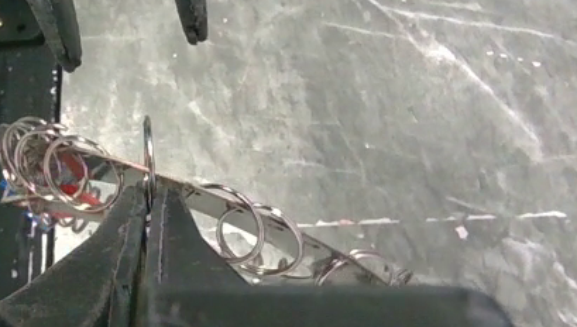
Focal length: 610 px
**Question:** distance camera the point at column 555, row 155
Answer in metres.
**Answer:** 0.418 metres

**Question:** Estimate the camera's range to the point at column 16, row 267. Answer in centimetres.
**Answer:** 37.1 centimetres

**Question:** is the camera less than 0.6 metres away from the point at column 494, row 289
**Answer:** yep

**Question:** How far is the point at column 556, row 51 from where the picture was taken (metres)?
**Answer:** 0.440 metres

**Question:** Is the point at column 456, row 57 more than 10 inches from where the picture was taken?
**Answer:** yep

